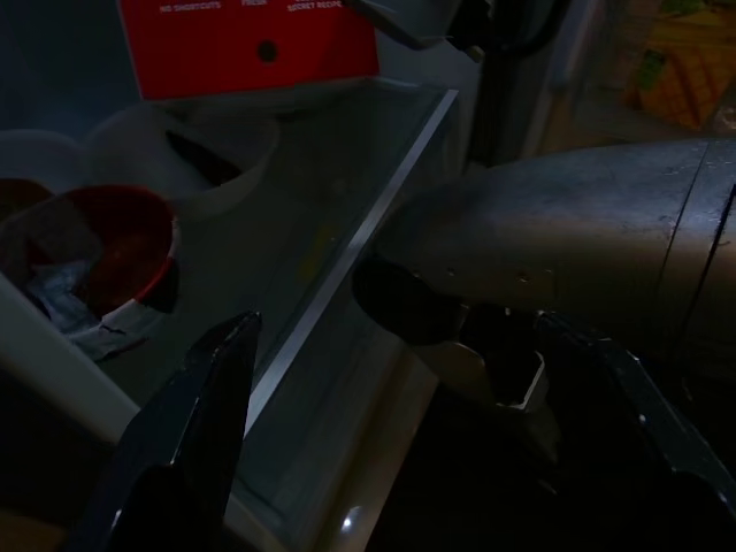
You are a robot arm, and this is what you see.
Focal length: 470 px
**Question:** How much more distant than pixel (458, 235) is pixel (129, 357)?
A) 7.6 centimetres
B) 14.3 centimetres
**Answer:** A)

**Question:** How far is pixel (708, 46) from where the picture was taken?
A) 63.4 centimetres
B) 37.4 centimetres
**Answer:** B)

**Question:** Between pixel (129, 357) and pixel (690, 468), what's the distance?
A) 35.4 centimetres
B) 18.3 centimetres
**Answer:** A)

